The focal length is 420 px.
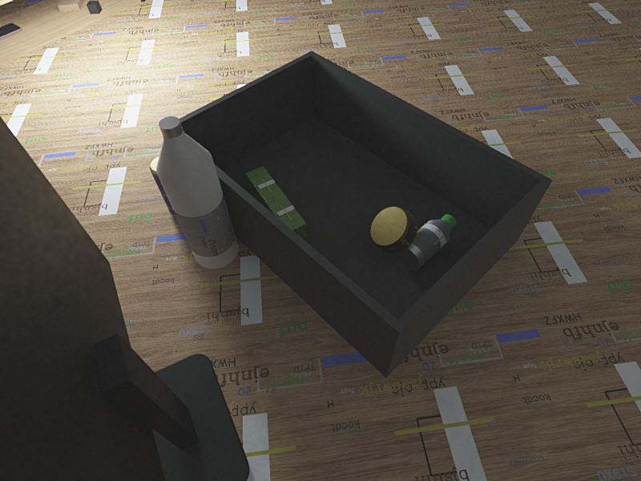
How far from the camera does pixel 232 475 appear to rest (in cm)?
59.4

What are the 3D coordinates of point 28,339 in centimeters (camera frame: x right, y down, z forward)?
(-21.1, 7.2, 30.4)

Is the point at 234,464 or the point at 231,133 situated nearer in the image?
the point at 234,464

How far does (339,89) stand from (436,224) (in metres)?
0.40

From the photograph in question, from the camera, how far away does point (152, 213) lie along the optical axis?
0.91 meters

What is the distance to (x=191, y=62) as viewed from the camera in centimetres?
128.0

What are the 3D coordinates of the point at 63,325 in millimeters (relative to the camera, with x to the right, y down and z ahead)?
(-232, 76, 379)

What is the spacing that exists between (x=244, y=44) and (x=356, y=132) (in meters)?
0.59

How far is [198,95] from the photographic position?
117.3cm

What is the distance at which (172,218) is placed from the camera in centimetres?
90.0

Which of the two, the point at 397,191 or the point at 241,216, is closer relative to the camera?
the point at 241,216

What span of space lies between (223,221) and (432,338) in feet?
1.37

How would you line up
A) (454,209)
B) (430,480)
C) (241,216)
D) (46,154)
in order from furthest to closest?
(46,154) > (454,209) > (241,216) > (430,480)

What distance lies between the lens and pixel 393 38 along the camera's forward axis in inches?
52.76

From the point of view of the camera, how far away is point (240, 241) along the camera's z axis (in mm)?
859

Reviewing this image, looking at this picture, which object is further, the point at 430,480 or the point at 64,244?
the point at 430,480

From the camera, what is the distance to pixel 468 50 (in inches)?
50.66

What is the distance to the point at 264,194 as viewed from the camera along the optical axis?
0.88 meters

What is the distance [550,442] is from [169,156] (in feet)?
2.30

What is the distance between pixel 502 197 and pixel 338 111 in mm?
438

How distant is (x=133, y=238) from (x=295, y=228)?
1.122ft

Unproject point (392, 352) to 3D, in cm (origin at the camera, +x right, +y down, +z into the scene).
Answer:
(10.3, 16.0, 60.3)

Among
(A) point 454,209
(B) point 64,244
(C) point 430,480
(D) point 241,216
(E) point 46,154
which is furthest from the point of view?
(E) point 46,154
